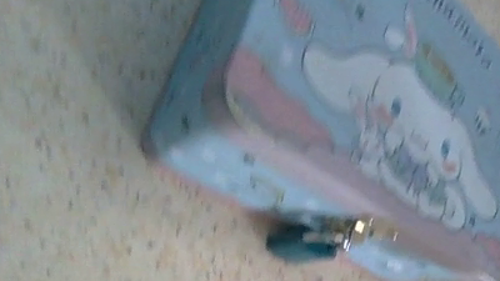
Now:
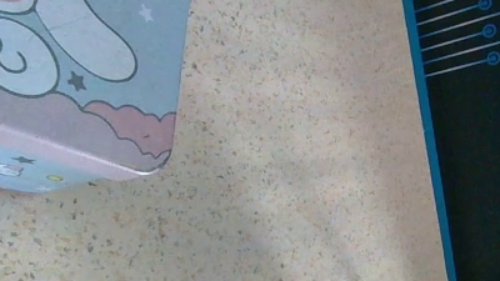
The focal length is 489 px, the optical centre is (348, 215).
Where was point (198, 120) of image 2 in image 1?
hidden
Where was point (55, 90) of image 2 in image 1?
[463, 227]
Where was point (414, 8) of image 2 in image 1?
out of view
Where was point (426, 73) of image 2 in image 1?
out of view
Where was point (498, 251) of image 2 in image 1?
out of view
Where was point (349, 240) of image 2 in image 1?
out of view
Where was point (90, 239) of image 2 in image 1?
out of view
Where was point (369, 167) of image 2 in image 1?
out of view
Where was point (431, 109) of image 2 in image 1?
out of view
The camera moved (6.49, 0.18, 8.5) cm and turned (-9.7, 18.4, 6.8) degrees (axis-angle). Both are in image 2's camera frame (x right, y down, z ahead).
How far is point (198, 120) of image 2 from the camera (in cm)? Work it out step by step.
In image 1: hidden, so can't triangulate
Depth ≈ 29.4 cm
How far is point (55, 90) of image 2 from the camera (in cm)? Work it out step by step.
In image 1: (463, 227)
Lens distortion: small
With the camera's turn undone = (463, 227) rotated by (9.7, -18.4, -6.8) degrees = (300, 140)
Parallax in x = 300 - 55 = 245 px
Pixels from centre = 300 - 348 = -48 px
Depth = (focal length · move right - pixels from centre · move ahead) / parallax = (489 · 6.49 - (-48) · 8.5) / 245 = (3173.61 - (-408)) / 245 = 3581.61 / 245 = 14.6 cm
